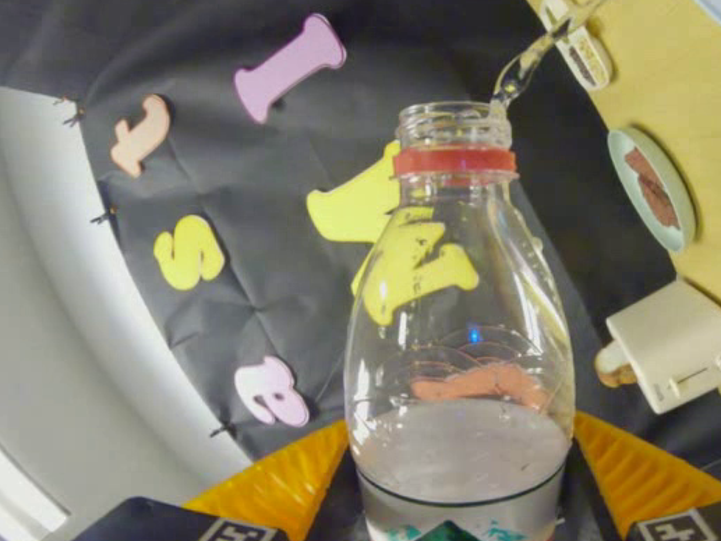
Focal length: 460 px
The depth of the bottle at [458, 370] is 9 centimetres.
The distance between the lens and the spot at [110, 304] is 154 centimetres.
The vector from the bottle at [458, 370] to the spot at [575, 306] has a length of 81 centimetres.
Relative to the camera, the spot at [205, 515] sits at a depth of 8 centimetres.
